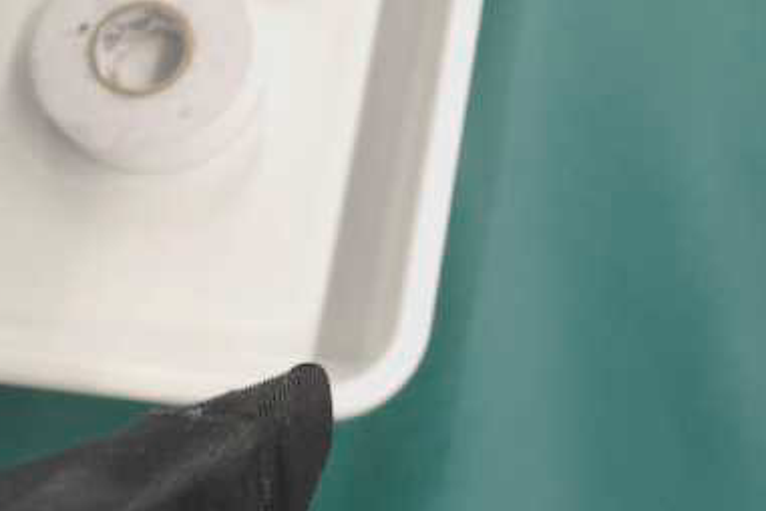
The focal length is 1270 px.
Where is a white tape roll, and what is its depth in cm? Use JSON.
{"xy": [141, 59], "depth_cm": 45.3}
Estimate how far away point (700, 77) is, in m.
0.462
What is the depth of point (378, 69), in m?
0.460
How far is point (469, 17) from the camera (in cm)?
42.4
